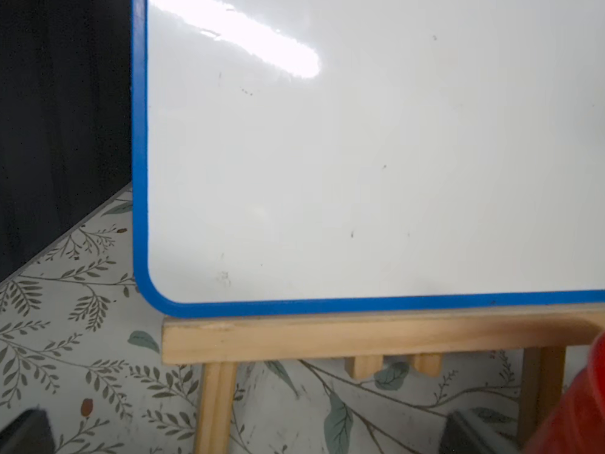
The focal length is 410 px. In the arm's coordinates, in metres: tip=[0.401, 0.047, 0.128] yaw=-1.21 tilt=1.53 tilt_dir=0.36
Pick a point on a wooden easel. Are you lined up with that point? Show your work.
Wooden easel: pixel (415, 330)
Going straight down, the gripper lands: below the image
Offset right in the image ≈ 0.074 m
Offset up in the image ≈ 0.064 m
Image right, in the arm's axes = (cos(yaw), sin(yaw)) = (cos(-1.21), sin(-1.21)) = (0.353, -0.936)
Image up, in the arm's axes = (-sin(yaw), cos(yaw)) = (0.936, 0.353)
Move = offset right × image right + offset up × image up = 0.074 × (0.353, -0.936) + 0.064 × (0.936, 0.353) = (0.086, -0.047) m
Target = tip + move = (0.401, 0.047) + (0.086, -0.047) = (0.487, 0.000) m
Distance to move = √(0.086² + (-0.047)²) = 0.098 m
Lined up (within 0.02 m)? 0.098 ≥ 0.02, so no
